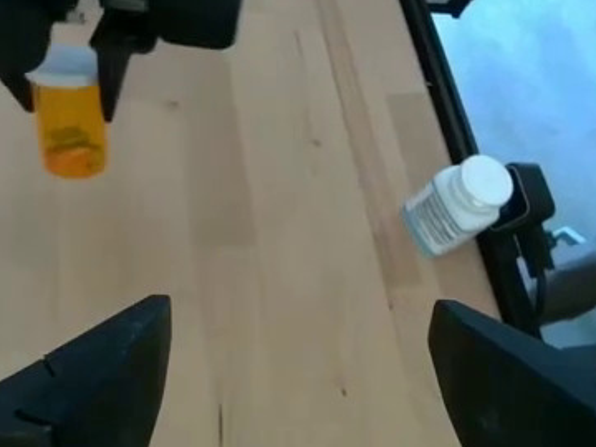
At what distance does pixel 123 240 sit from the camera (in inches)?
14.67

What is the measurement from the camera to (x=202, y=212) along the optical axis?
40.1cm

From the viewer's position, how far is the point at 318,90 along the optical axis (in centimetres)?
48.5

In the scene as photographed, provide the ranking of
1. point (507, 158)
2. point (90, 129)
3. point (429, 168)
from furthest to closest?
point (507, 158), point (429, 168), point (90, 129)

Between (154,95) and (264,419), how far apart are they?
265mm

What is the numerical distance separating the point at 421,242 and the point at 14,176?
0.314 metres

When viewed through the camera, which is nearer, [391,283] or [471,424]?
[471,424]

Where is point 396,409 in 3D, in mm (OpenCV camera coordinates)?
(69, 132, 384)

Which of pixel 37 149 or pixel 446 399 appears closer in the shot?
pixel 446 399

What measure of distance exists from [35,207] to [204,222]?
0.120 metres

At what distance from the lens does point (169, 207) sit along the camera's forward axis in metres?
0.394

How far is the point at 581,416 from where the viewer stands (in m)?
0.068

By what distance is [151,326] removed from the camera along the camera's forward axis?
0.088 metres

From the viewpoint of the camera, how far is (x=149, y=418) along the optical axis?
9.0cm

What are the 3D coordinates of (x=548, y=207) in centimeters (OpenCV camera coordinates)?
(19.5, -1.2, 43.4)

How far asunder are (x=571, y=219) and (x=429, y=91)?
3.672 ft

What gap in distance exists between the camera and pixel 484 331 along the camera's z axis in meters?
0.090
